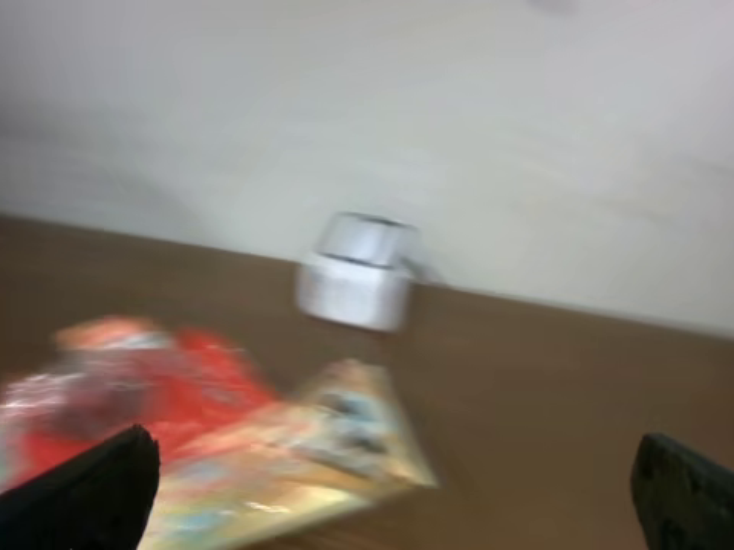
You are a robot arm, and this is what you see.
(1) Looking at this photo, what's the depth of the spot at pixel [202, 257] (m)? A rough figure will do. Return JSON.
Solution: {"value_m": 0.69}
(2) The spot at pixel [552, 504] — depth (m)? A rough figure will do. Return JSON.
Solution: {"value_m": 0.32}
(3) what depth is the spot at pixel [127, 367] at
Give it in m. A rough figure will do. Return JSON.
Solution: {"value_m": 0.34}
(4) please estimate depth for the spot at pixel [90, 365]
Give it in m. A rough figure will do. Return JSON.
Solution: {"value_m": 0.37}
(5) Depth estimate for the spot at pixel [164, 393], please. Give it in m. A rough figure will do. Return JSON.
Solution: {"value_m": 0.33}
